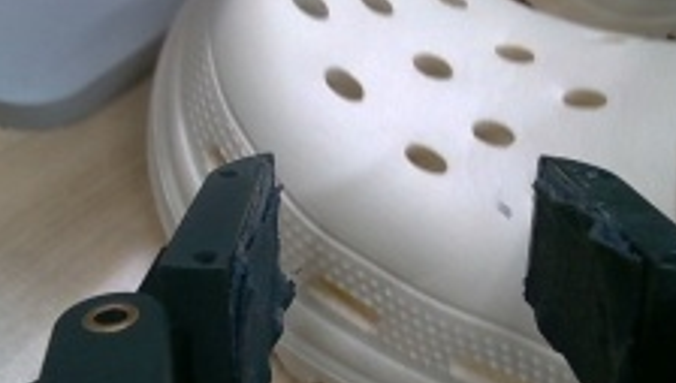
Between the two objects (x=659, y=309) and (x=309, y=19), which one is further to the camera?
(x=309, y=19)

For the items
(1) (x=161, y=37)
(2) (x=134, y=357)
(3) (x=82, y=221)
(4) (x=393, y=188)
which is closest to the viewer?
(2) (x=134, y=357)

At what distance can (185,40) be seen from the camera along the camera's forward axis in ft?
0.528

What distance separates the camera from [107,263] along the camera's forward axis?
0.170 metres

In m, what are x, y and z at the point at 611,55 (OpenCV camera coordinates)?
(0.064, -0.032, 0.154)

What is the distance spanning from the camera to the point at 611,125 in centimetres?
13.7

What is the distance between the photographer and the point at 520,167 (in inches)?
5.19

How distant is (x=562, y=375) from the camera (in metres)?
0.127

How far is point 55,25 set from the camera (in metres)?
0.192

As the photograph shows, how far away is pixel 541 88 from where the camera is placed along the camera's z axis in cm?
14.5

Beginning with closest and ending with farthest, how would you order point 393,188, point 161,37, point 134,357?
1. point 134,357
2. point 393,188
3. point 161,37

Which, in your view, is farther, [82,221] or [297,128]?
[82,221]

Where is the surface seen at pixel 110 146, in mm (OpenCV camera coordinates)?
(-65, -13, 187)

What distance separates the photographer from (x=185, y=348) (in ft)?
0.237

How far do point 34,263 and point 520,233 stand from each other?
0.386 feet

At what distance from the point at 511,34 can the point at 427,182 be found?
0.049m

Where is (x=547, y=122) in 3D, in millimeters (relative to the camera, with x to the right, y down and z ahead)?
(44, -15, 139)

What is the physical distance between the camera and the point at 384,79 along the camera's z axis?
0.146 m

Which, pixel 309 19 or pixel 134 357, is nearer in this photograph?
pixel 134 357

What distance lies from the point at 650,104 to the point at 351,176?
6.5cm

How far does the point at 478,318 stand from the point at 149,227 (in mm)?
93

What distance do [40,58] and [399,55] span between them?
0.104 m

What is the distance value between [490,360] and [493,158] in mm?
43
